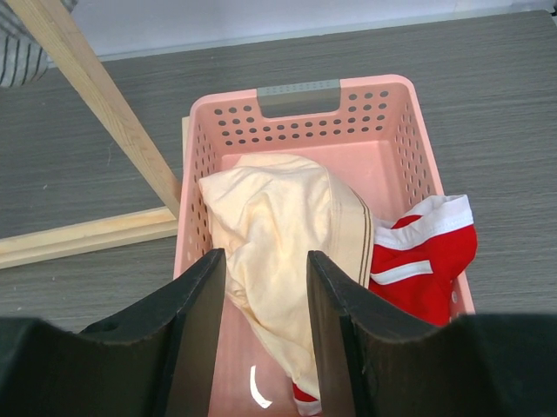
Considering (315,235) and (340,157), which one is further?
(340,157)

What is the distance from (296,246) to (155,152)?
0.420 feet

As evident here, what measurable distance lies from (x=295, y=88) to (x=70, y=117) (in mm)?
325

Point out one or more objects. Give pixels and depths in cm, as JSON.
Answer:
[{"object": "pink perforated basket", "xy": [298, 91], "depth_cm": 35.8}, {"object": "cream briefs", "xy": [282, 217], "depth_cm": 29.3}, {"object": "red briefs", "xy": [426, 248], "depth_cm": 26.7}]

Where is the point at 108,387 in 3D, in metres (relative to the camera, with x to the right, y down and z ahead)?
(-0.023, 0.024, 0.049)

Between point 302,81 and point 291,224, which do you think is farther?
point 302,81

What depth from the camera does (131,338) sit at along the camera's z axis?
0.063 meters

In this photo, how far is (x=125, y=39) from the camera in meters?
0.545

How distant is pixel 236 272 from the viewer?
276 mm

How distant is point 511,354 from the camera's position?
3.2 centimetres

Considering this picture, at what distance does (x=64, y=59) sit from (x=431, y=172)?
10.28 inches

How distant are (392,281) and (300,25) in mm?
405

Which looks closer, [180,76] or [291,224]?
[291,224]

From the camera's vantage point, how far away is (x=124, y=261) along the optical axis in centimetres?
38.9

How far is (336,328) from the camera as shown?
8.0 centimetres

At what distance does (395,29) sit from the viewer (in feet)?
1.655

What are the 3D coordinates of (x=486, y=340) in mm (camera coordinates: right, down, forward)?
(18, 12, 33)

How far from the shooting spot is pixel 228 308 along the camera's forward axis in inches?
13.82
